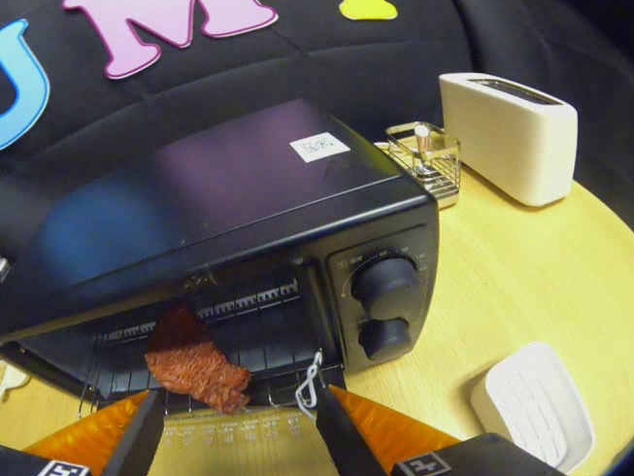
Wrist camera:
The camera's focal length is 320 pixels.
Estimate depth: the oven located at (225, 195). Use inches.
The oven located at (225, 195) sits about 7.2 inches away.

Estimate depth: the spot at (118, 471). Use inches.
The spot at (118, 471) sits about 2.2 inches away.

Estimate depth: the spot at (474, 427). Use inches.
The spot at (474, 427) sits about 7.7 inches away.

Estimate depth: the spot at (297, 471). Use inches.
The spot at (297, 471) sits about 7.4 inches away.

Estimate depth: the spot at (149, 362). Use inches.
The spot at (149, 362) sits about 8.0 inches away.

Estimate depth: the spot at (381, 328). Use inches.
The spot at (381, 328) sits about 7.7 inches away.

